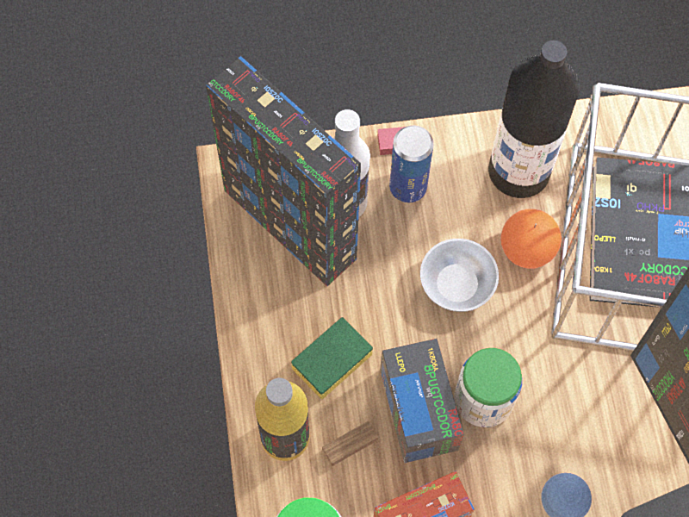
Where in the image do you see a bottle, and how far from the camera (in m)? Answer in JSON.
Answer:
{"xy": [282, 420], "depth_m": 1.511}

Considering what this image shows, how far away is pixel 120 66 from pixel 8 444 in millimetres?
834

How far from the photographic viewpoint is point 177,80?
272.6 centimetres

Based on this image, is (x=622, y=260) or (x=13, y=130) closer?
(x=622, y=260)

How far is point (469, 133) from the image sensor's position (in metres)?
1.843

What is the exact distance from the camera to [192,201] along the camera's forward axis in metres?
2.616

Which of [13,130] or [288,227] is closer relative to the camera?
[288,227]

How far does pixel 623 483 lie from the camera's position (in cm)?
164.6

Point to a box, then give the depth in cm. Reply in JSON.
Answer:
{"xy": [420, 401], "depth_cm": 160.5}

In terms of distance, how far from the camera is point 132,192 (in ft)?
8.605

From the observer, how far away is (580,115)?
6.086 feet

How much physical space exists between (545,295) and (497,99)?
1044 mm

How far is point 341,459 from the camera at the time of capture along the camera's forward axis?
1648mm

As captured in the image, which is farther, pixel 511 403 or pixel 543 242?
pixel 543 242

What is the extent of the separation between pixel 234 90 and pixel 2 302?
1165mm

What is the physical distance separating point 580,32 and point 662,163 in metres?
1.053

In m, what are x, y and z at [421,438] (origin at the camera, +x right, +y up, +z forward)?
(0.095, -0.221, 1.586)

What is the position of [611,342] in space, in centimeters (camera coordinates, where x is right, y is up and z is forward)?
(35.2, -11.1, 170.8)

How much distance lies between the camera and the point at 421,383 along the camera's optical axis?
161.4 cm
